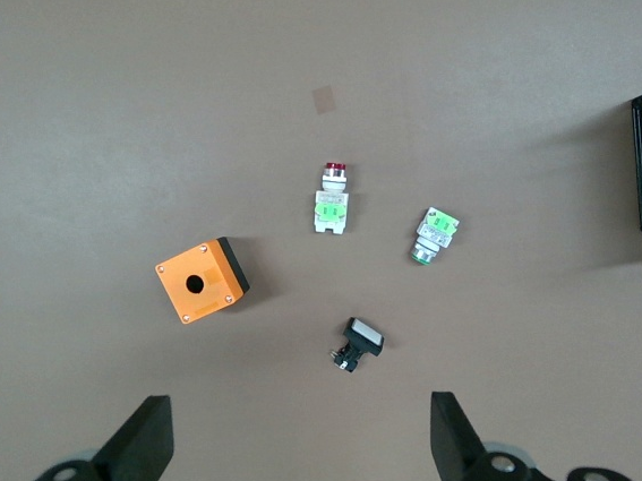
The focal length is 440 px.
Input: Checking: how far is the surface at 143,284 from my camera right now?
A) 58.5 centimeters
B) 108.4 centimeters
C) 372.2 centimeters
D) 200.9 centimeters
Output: A
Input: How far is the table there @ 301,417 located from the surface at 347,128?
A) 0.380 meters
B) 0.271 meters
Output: A
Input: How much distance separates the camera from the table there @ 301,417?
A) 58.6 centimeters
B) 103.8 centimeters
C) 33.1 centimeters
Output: A
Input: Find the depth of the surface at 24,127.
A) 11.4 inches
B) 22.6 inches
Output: B
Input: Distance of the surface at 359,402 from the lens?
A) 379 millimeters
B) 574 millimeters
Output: B
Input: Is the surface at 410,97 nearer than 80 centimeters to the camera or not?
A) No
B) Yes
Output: B
